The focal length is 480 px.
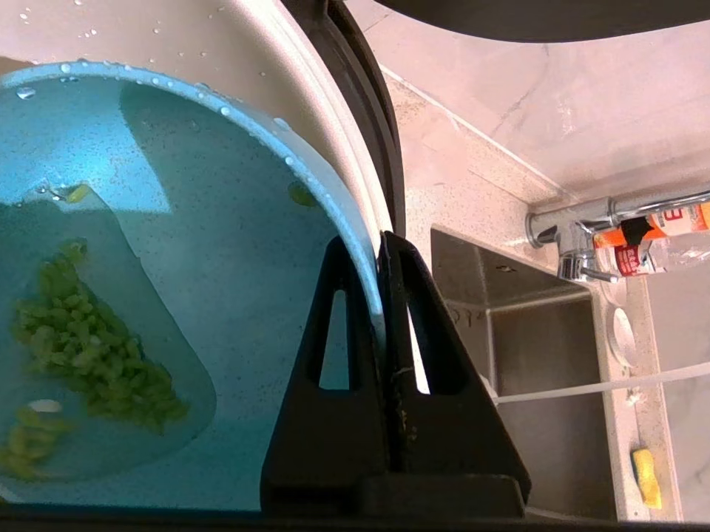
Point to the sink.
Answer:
[539, 348]

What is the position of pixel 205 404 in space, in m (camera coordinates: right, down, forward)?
(-0.052, 0.048, 0.162)

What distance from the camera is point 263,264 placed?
0.497 ft

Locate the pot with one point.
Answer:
[265,66]

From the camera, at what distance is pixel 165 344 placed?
6.29 inches

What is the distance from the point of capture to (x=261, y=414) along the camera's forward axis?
158 millimetres

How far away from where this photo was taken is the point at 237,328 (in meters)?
0.160

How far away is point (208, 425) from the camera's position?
16.1cm

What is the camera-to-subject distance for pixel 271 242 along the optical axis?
5.82 inches

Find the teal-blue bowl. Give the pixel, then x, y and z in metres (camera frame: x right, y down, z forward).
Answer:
[146, 259], at (-0.071, -0.002, 0.157)

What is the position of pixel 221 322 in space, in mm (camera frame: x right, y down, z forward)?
(-46, 19, 161)

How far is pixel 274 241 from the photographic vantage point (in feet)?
0.483

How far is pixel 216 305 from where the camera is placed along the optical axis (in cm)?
16.0
